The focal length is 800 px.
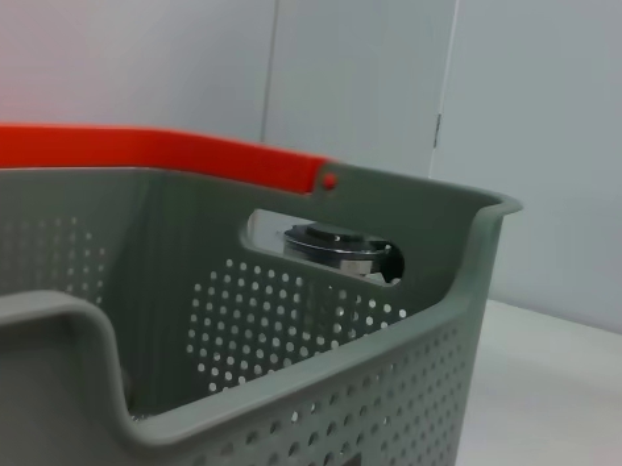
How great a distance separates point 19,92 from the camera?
1.525ft

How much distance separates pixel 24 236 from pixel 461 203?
235mm

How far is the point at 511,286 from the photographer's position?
3.064 ft

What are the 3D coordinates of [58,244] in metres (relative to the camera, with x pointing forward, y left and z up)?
(0.459, 0.142, -0.006)

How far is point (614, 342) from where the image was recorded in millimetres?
826

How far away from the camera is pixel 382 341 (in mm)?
267

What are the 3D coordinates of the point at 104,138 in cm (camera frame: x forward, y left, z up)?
(47.0, 12.0, 5.5)

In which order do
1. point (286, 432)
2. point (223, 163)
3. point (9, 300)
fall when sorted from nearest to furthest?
1. point (9, 300)
2. point (286, 432)
3. point (223, 163)

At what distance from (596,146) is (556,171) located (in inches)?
1.99

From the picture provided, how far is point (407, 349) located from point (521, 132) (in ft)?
2.160

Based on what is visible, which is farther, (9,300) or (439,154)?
(439,154)

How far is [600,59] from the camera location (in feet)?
2.767

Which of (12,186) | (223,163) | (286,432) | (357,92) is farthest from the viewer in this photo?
(357,92)

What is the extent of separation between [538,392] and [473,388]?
0.054 m

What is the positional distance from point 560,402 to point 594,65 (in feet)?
1.264

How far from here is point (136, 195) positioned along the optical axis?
0.491m

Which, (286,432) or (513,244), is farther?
(513,244)

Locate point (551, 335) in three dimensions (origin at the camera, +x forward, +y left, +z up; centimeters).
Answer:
(82.8, -24.8, -10.5)

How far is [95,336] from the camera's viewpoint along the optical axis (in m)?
0.162

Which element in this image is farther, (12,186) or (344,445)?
(12,186)

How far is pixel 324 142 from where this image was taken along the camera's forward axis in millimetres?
734

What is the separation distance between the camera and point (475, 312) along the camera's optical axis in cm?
36.0

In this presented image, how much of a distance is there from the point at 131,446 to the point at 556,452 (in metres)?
0.445
